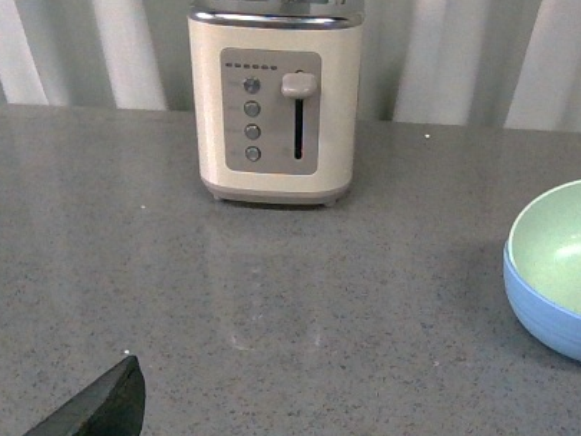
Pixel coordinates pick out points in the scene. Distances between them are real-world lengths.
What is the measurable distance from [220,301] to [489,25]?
51.8cm

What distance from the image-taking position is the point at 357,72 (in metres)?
0.497

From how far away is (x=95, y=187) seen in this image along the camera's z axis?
1.970 ft

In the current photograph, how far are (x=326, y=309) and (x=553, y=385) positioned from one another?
6.40 inches

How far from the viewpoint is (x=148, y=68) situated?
78.7 centimetres

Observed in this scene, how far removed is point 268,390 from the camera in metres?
0.348

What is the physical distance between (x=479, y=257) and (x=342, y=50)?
20.8 centimetres

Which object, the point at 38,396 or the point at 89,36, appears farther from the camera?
the point at 89,36

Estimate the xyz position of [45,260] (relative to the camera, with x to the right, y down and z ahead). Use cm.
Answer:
(-20.1, 3.5, 47.8)

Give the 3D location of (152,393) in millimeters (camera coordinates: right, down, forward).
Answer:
(-84, 107, 347)

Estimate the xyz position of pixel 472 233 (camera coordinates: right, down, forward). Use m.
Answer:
(0.169, 0.014, 0.521)

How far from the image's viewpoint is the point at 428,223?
0.537m

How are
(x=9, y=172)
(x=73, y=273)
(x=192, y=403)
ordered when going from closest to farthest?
(x=192, y=403), (x=73, y=273), (x=9, y=172)

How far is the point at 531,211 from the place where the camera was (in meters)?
0.408

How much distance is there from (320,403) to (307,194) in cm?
23.7

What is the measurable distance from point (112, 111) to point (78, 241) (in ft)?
1.185

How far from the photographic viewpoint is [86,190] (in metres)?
0.597

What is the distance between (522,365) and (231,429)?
0.195 metres

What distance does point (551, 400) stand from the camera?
0.338 metres

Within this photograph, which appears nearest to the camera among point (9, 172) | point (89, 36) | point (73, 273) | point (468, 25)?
point (73, 273)

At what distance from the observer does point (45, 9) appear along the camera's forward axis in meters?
0.776

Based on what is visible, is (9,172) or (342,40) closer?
(342,40)
